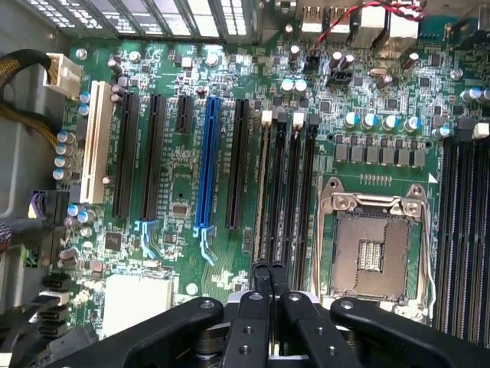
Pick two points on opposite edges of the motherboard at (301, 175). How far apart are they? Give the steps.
Physical span ≈ 27.5 cm
Endpoints: (58, 184), (442, 170)
Apparent span = sqrt((442 - 58)^2 + (184 - 170)^2) = 384 px
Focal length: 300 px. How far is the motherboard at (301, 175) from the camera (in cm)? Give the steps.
Distance from the camera = focal length * physical span / apparent span = 300 * 27.5 / 384 = 21.5 cm
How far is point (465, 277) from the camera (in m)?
0.198
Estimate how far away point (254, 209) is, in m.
0.212
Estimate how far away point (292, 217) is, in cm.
20.8
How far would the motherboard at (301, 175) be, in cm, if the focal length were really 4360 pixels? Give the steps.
Distance from the camera = focal length * physical span / apparent span = 4360 * 27.5 / 384 = 312.2 cm
